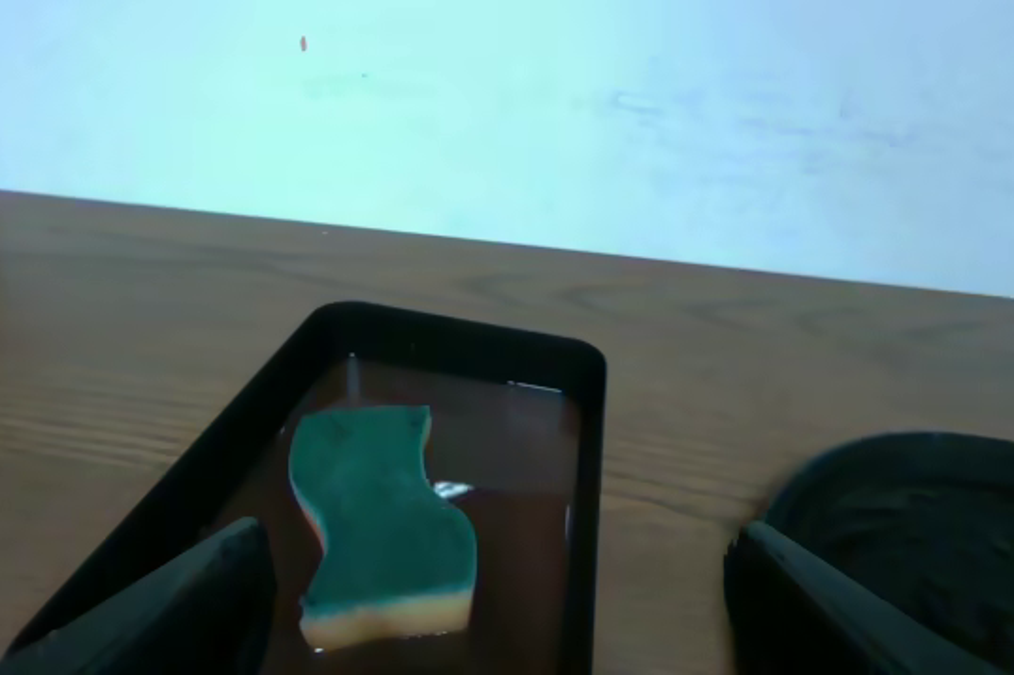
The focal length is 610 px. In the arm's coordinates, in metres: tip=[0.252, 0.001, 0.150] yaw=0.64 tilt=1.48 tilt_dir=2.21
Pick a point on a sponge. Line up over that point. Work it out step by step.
Sponge: at (374, 515)
Spot straight below the gripper: below the image
Gap right in the image ≈ -0.042 m
Gap up in the image ≈ 0.122 m
Image right, in the arm's axes = (cos(yaw), sin(yaw)) = (cos(0.64), sin(0.64)) = (0.802, 0.597)
Image up, in the arm's axes = (-sin(yaw), cos(yaw)) = (-0.597, 0.802)
Move = gap right × image right + gap up × image up = -0.042 × (0.802, 0.597) + 0.122 × (-0.597, 0.802) = (-0.107, 0.073) m
New position = tip + move = (0.252, 0.001) + (-0.107, 0.073) = (0.145, 0.074) m
Length of the move = √((-0.107)² + 0.073²) = 0.130 m
Lined up before moving (within 0.02 m)? 0.130 ≥ 0.02, so no
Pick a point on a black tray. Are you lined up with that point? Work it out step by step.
Black tray: at (950, 506)
Spot straight below the gripper: below the image
Gap right in the image ≈ 0.271 m
Gap up in the image ≈ 0.181 m
Image right, in the arm's axes = (cos(yaw), sin(yaw)) = (cos(0.64), sin(0.64)) = (0.802, 0.597)
Image up, in the arm's axes = (-sin(yaw), cos(yaw)) = (-0.597, 0.802)
Move = gap right × image right + gap up × image up = 0.271 × (0.802, 0.597) + 0.181 × (-0.597, 0.802) = (0.109, 0.307) m
New position = tip + move = (0.252, 0.001) + (0.109, 0.307) = (0.361, 0.308) m
Length of the move = √(0.109² + 0.307²) = 0.326 m
Lined up (within 0.02 m)? 0.326 ≥ 0.02, so no
